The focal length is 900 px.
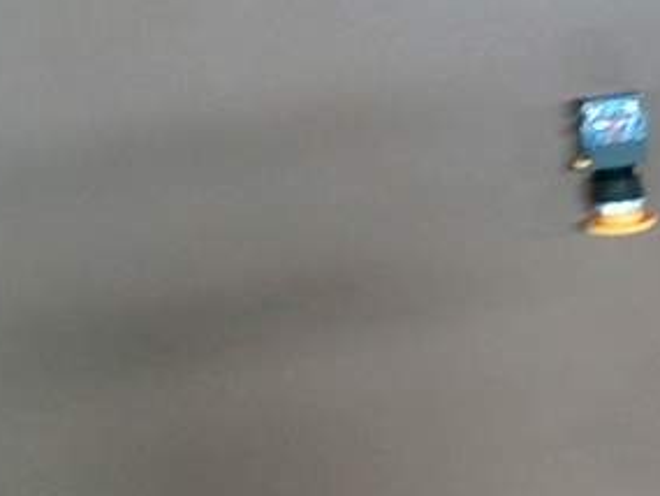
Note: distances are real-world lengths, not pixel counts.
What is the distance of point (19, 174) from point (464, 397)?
0.294 meters

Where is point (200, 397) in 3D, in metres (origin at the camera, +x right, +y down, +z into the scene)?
(-0.078, 0.091, 0.571)

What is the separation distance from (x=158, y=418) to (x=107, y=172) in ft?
0.511

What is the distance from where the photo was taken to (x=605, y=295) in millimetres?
523

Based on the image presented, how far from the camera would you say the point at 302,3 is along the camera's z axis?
0.500m

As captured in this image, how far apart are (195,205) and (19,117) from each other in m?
0.111

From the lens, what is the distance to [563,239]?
517mm

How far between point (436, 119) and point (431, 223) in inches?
2.42

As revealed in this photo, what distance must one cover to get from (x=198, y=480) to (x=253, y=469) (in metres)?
0.036

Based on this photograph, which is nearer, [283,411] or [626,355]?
[626,355]

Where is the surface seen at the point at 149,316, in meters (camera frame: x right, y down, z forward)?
(-0.107, 0.041, 0.561)

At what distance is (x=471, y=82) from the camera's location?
49.9cm

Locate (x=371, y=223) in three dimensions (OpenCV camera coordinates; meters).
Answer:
(0.025, -0.015, 0.528)

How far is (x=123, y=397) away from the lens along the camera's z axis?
57.7 cm

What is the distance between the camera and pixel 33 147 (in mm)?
541

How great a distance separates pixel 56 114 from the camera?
534mm

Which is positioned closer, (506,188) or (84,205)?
(506,188)

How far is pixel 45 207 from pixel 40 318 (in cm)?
7.0

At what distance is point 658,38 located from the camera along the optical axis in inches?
18.86

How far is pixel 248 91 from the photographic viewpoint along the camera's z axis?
20.35 inches
